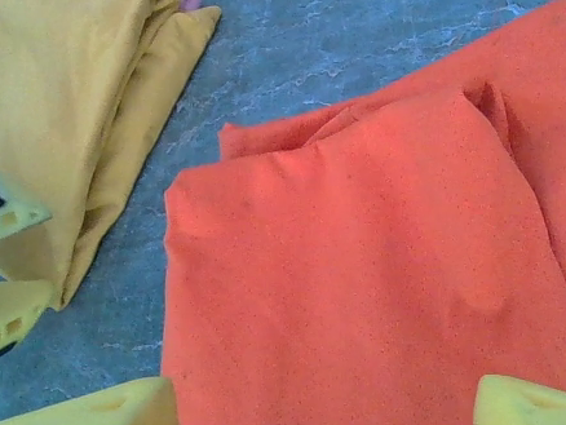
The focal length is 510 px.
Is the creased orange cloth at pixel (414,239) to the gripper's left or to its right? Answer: Right
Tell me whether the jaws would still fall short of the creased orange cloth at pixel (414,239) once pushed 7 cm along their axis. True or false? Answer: True
